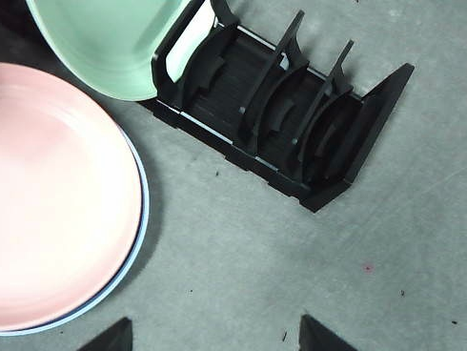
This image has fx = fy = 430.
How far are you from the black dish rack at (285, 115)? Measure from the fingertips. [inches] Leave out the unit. 12.0
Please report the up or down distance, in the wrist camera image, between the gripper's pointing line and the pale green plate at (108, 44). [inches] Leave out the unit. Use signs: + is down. -3.3
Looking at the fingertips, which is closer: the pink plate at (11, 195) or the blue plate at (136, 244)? blue plate
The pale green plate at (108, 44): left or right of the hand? left
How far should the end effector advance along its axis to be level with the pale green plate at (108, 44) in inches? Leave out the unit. 10.4
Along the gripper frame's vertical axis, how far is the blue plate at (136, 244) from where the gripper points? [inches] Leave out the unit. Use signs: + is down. 2.5
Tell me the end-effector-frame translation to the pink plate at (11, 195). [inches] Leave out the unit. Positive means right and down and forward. [-6.5, 1.2, 9.2]
